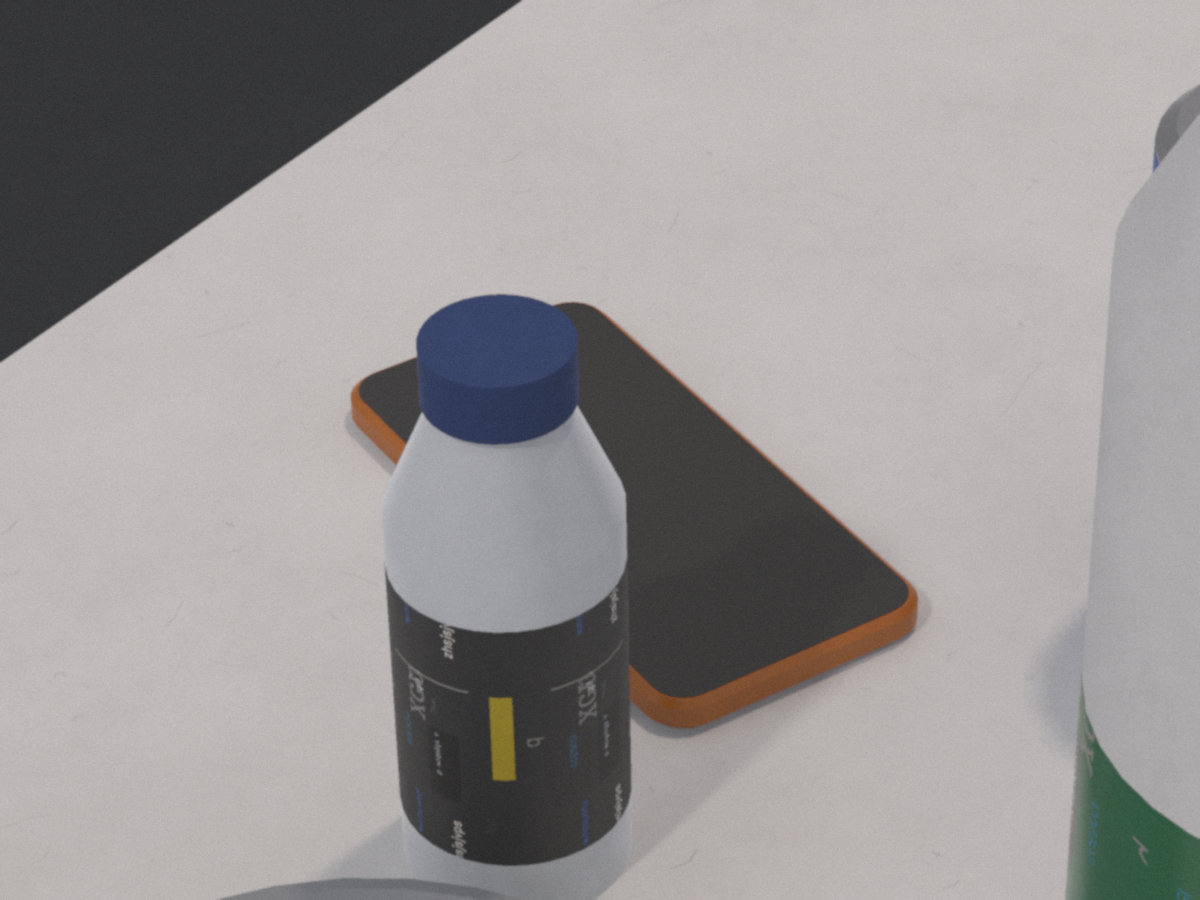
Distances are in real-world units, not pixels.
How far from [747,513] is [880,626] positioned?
0.156ft

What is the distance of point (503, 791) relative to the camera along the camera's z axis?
0.76 metres

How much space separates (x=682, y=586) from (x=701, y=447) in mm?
51

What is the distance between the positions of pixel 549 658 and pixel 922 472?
0.587 ft

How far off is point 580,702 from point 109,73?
84.11 inches

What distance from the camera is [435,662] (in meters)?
0.74

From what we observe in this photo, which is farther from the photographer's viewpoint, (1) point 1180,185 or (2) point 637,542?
(2) point 637,542

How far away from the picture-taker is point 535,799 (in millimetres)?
758

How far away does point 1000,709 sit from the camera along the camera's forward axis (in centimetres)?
82.5

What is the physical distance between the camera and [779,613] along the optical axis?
84.0cm

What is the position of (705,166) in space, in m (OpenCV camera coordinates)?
(0.027, -0.073, 0.997)

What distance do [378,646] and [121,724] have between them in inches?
2.32

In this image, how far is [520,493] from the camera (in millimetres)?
721

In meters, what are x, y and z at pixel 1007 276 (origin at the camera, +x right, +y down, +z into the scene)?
(0.100, -0.043, 0.955)

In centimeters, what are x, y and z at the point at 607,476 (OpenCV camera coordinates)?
(0.1, 0.5, 73.6)

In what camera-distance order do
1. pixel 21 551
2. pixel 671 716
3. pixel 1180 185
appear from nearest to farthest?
pixel 1180 185 → pixel 671 716 → pixel 21 551

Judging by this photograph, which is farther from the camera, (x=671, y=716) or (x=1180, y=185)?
(x=671, y=716)

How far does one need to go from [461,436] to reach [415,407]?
0.19 m

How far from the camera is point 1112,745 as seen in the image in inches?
22.74

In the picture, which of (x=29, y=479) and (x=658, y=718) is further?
(x=29, y=479)

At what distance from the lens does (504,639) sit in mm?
733

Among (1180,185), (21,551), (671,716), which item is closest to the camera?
(1180,185)

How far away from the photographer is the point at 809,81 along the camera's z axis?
1.03 metres
